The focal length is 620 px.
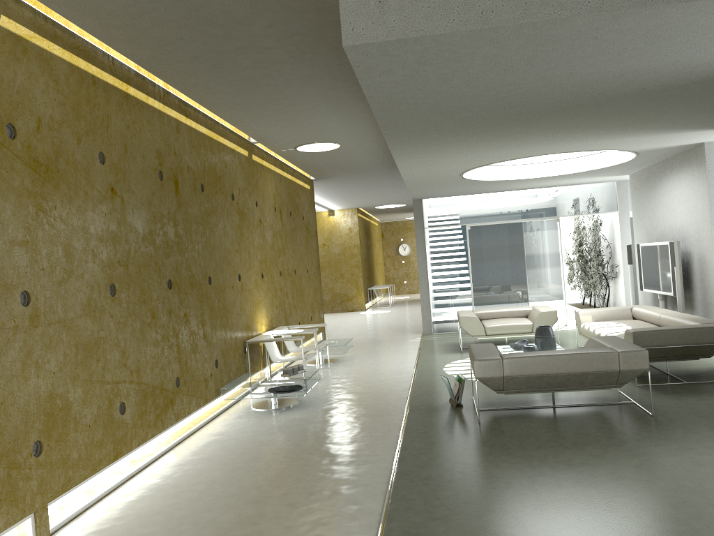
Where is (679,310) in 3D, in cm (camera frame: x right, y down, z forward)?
(432, 57, 829)

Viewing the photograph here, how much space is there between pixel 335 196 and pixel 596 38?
495 inches

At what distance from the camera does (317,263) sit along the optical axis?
1263 cm

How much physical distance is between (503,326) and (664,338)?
320cm

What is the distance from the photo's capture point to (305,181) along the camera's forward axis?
1203cm

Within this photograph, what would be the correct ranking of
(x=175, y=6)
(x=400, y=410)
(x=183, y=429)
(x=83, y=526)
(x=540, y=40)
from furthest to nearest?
(x=400, y=410) → (x=183, y=429) → (x=175, y=6) → (x=83, y=526) → (x=540, y=40)

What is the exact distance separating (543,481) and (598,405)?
2.09 m

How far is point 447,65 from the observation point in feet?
12.8

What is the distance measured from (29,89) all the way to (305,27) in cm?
196

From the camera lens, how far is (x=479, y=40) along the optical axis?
3.48m

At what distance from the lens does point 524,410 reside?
585cm

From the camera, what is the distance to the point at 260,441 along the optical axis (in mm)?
5490

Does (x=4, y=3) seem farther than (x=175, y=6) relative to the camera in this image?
No

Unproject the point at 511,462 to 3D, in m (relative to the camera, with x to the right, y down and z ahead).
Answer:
(1.10, 1.39, 4.42)

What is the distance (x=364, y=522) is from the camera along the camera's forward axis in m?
3.59

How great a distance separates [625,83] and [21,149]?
4230mm

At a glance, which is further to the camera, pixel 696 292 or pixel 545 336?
pixel 696 292

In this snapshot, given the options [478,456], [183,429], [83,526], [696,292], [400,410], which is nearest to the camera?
[83,526]

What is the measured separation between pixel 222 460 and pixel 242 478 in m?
0.55

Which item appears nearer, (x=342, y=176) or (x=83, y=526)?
(x=83, y=526)

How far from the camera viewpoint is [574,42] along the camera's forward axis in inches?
144

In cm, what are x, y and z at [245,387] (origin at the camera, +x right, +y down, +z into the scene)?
(-118, 126, 654)

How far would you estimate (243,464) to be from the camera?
4864mm
